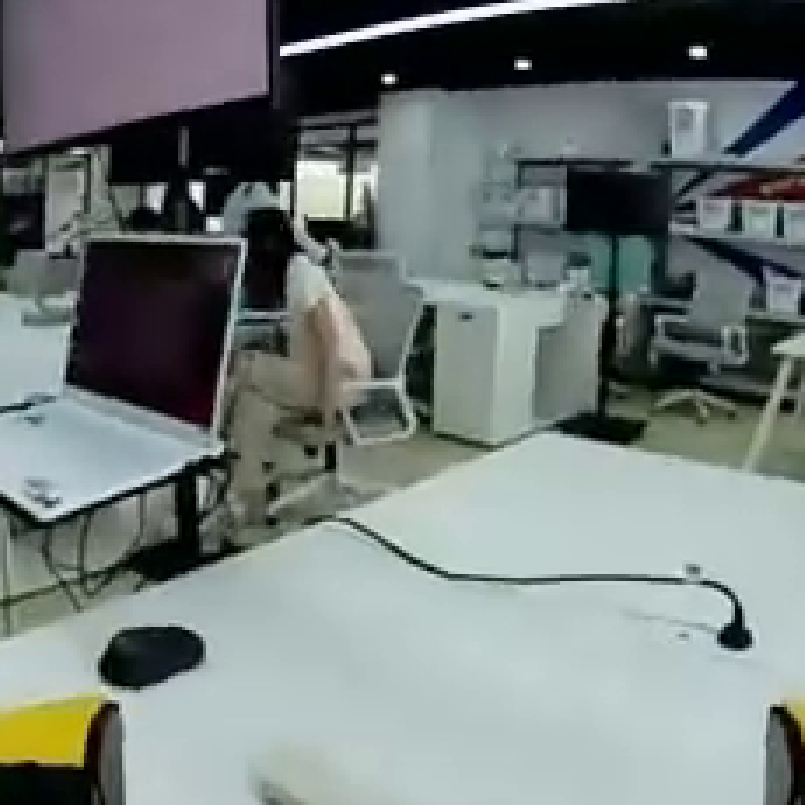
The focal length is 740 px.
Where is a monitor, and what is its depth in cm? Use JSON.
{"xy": [155, 316], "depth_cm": 90.1}
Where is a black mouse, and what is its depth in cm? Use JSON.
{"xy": [138, 659], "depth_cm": 56.6}
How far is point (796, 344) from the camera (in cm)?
321.0
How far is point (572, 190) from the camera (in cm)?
445.1
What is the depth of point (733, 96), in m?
5.874
